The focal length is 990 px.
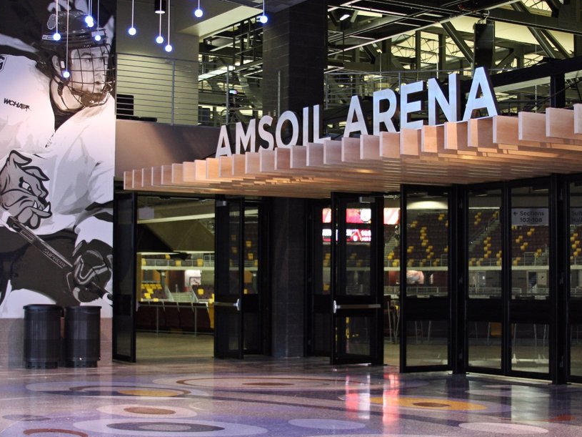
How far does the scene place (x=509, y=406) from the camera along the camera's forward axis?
382 inches

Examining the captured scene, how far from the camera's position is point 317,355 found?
15720 millimetres

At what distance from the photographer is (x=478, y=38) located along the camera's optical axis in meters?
16.9

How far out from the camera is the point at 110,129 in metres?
15.1

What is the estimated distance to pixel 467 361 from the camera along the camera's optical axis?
13.0 metres

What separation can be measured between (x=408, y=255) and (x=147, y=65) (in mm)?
7551

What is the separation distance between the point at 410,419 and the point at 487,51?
946 cm

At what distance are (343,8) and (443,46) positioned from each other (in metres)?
6.54

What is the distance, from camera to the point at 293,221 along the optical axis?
1559cm

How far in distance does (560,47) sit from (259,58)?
6.82 m

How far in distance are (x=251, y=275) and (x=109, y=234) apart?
7.61 feet

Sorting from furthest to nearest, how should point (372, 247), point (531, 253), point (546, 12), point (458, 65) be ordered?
point (458, 65) → point (546, 12) → point (372, 247) → point (531, 253)

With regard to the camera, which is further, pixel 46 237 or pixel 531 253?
pixel 46 237

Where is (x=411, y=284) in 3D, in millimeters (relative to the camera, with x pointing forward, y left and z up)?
(13051, -1594, -868)

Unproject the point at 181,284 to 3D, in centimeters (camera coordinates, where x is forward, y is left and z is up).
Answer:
(2674, 294, -176)

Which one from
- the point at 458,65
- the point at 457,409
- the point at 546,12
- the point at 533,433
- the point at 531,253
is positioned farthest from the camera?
the point at 458,65

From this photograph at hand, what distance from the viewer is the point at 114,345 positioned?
15.2 metres

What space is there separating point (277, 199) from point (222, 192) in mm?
1237

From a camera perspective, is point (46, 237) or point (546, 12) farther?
point (546, 12)

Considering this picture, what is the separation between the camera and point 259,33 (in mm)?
21815

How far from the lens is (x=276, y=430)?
8074 mm

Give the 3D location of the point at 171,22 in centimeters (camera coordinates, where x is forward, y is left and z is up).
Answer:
(1861, 223, 364)

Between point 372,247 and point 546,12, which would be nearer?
point 372,247
